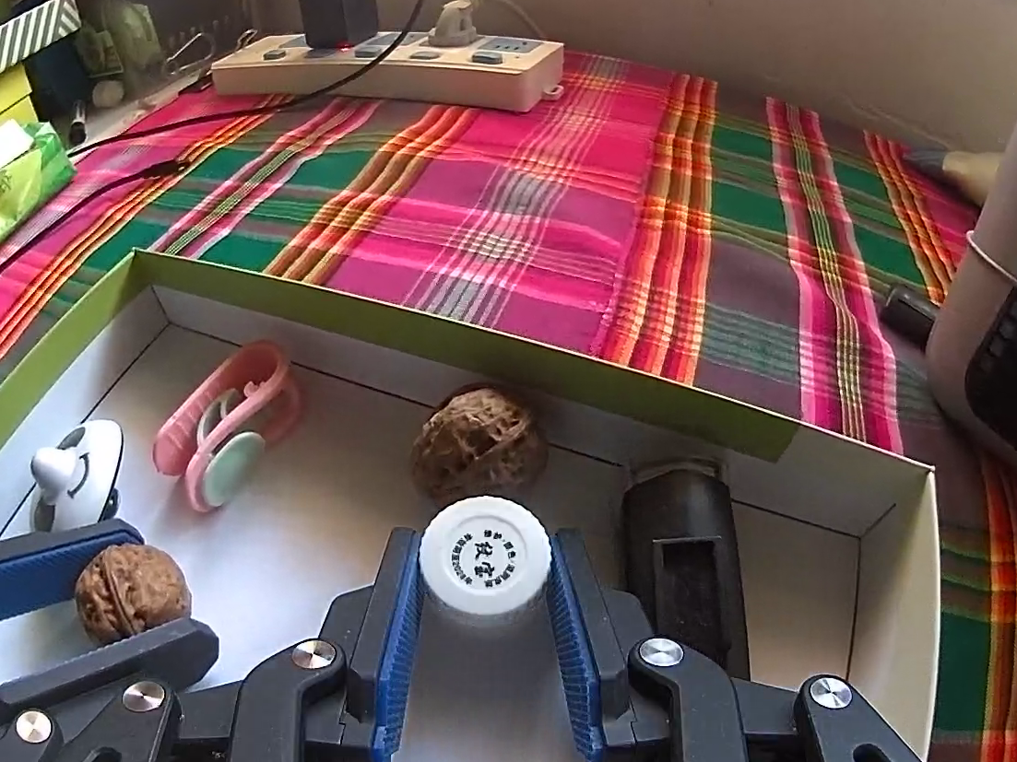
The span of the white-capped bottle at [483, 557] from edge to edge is 26 mm.
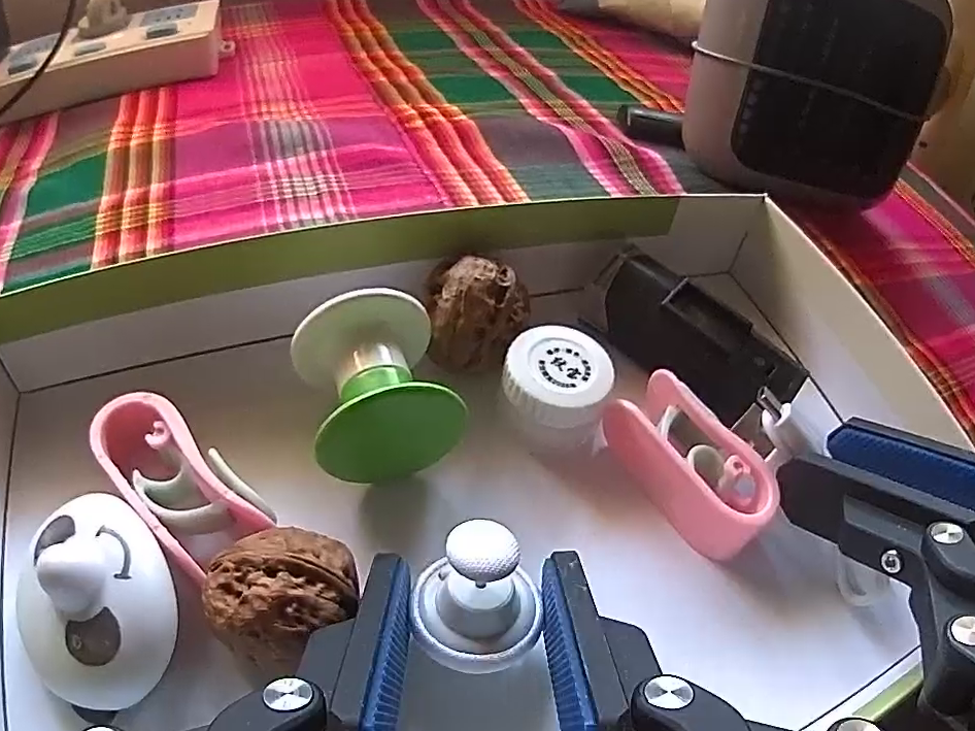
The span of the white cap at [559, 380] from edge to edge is 25 mm.
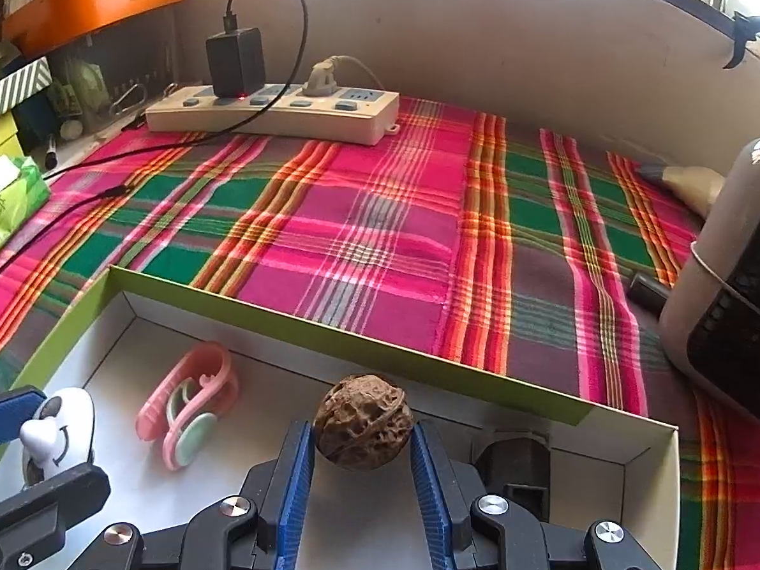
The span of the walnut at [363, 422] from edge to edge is 29 mm.
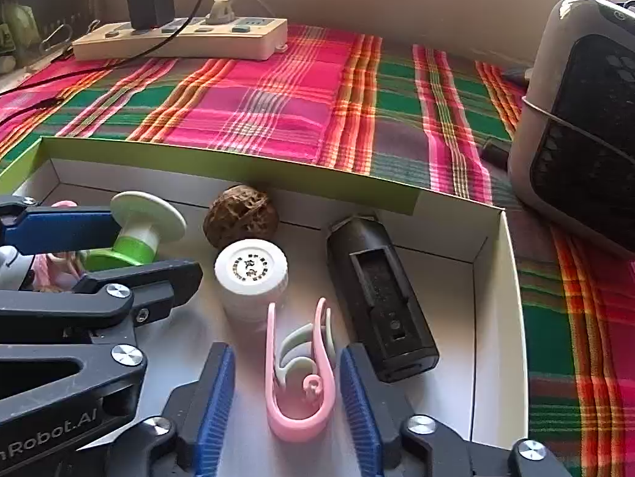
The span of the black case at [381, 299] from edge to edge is 25 mm.
